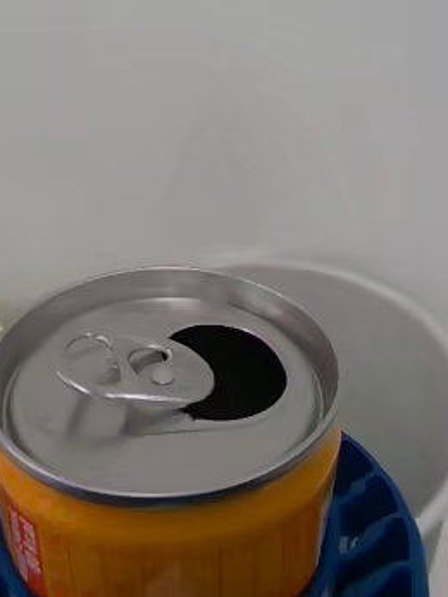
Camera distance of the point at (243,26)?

327 millimeters.

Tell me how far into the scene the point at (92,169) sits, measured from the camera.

I'd say 364 millimeters.

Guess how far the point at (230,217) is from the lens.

Depth: 386 millimeters.

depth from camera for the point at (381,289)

Roughly 374 millimeters.

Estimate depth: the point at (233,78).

About 341 millimeters from the camera.

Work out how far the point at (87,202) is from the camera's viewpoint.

Roughly 376 millimeters from the viewpoint.

